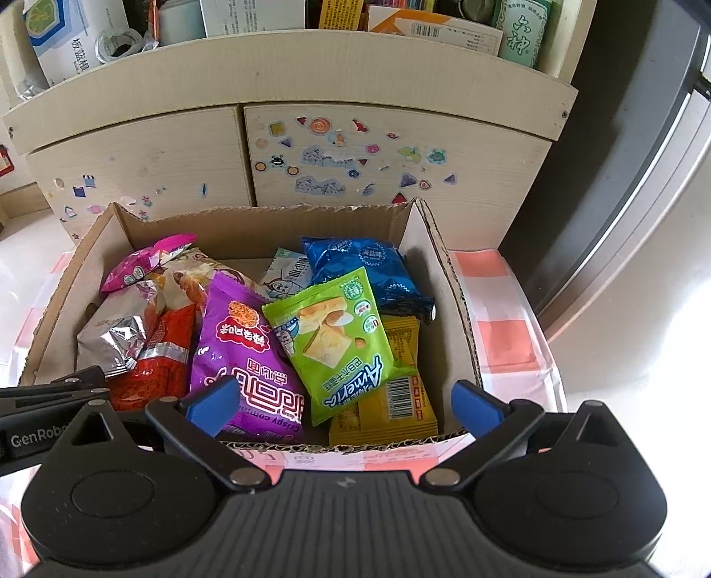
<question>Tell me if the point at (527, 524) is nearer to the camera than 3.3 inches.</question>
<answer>yes</answer>
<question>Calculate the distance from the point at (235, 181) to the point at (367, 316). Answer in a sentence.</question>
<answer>It's about 6.9 inches.</answer>
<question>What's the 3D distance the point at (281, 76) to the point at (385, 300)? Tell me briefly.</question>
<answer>Roughly 7.0 inches in a straight line.</answer>
